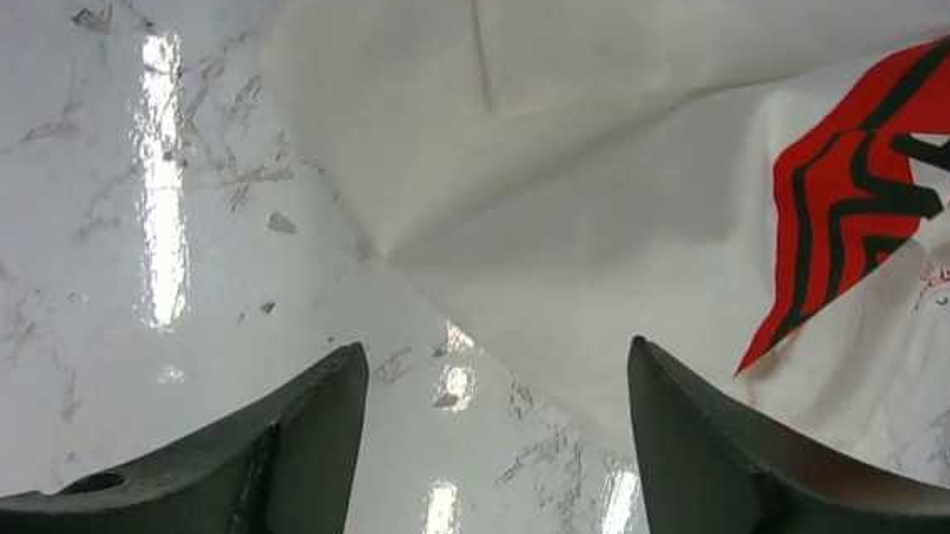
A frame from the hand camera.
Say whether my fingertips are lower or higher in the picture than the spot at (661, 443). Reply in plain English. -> In the picture, the fingertips appear higher than the spot at (661, 443).
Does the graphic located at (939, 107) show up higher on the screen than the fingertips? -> Yes.
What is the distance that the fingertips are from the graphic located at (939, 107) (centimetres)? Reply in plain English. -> 18.8 cm.
